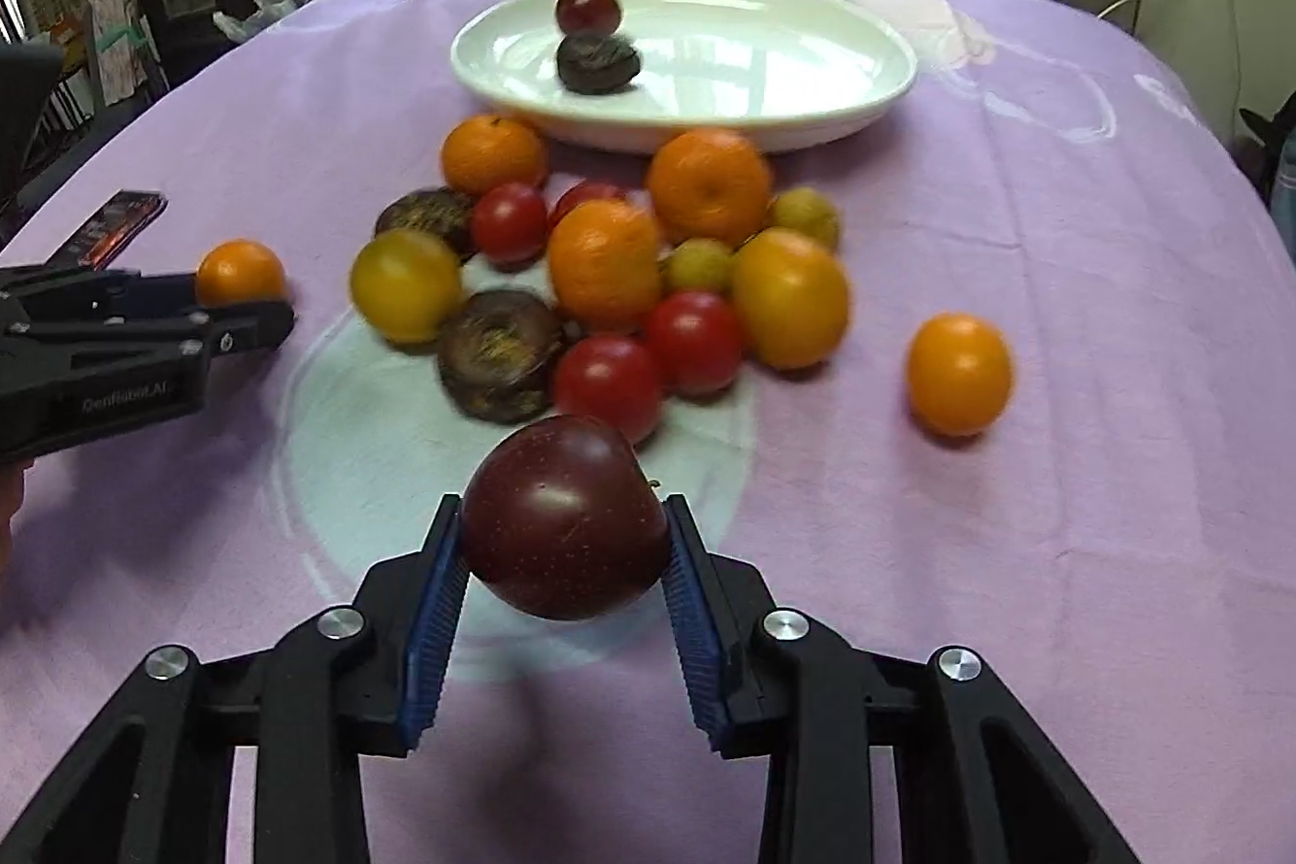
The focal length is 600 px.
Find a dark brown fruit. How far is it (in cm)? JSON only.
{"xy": [596, 62], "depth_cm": 27.5}
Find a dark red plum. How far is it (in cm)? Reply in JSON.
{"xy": [566, 515], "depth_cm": 9.7}
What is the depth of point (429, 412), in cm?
18.5
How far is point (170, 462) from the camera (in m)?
0.183
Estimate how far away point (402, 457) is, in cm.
17.5
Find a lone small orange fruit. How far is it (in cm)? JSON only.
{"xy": [957, 376], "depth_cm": 14.0}
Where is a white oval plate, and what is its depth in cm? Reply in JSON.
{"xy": [805, 88], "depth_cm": 28.0}
